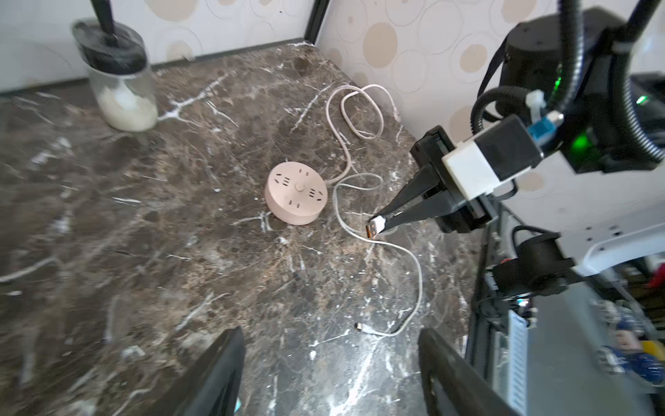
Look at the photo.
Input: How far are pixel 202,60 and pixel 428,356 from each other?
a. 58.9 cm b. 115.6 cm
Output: a
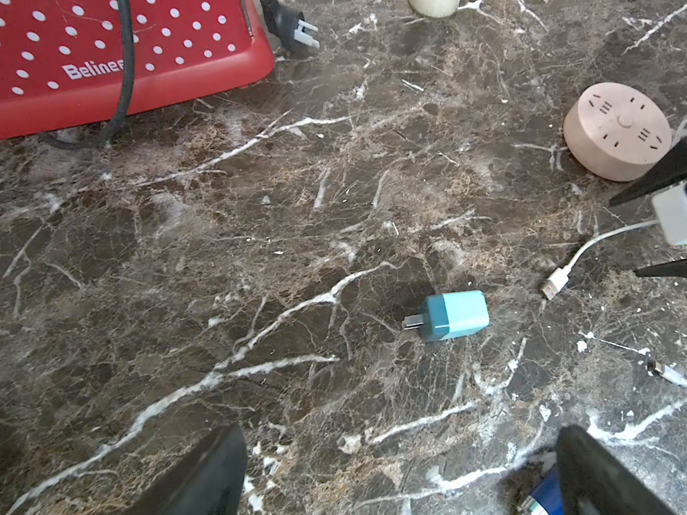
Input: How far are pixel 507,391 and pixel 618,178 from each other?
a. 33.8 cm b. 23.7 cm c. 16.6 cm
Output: b
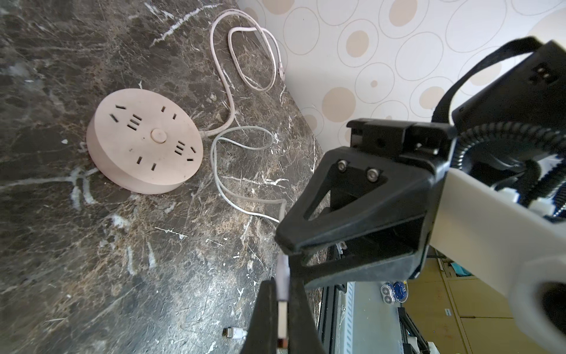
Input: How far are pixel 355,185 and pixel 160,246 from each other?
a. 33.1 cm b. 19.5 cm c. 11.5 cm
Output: b
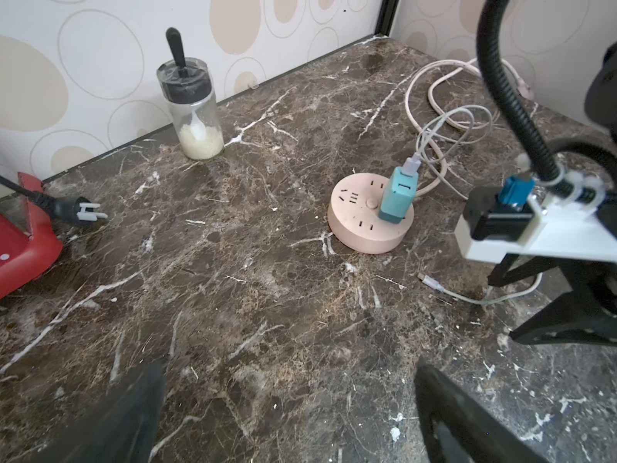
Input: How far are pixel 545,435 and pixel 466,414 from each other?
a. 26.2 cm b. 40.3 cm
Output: a
